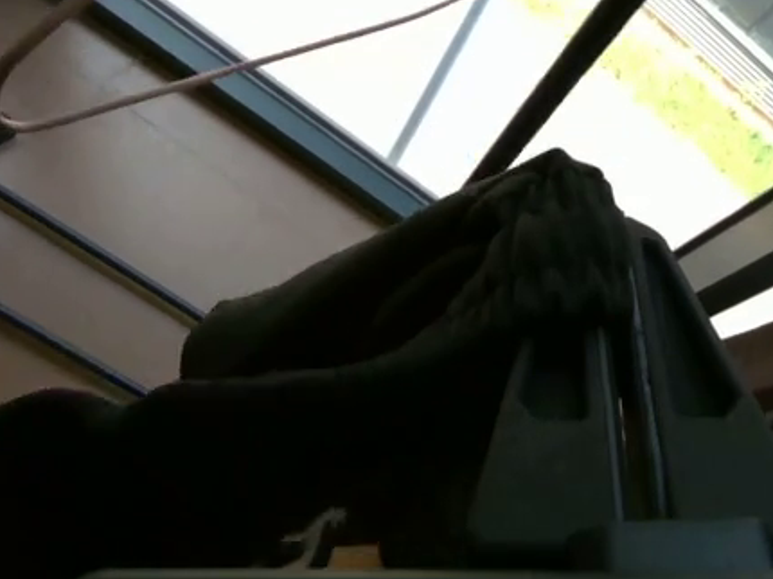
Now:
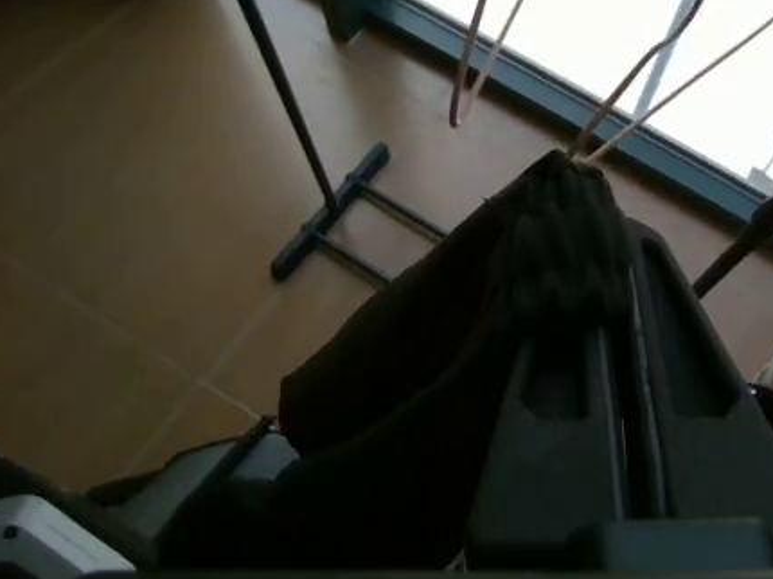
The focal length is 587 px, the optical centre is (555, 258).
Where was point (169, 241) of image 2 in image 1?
out of view
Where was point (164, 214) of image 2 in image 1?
out of view
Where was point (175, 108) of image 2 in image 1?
out of view
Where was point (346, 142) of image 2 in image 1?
out of view
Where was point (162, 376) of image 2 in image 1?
out of view
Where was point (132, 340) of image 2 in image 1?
out of view
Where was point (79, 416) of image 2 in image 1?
out of view
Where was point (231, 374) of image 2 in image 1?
out of view
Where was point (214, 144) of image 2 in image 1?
out of view
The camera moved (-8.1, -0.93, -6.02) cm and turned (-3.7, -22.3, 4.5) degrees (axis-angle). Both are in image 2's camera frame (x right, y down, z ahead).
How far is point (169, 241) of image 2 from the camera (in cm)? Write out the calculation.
In image 1: out of view, so can't triangulate
Depth by eye ≈ 137.4 cm
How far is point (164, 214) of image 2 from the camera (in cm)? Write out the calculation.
In image 1: out of view, so can't triangulate
Depth by eye ≈ 140.2 cm
